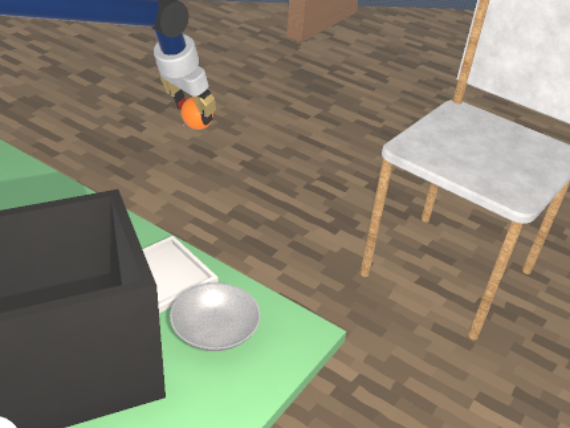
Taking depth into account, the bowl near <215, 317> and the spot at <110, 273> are 17.4 centimetres apart.
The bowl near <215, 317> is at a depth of 102.1 centimetres.
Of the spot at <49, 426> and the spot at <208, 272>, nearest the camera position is the spot at <49, 426>.
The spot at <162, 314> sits 102.3 centimetres from the camera.
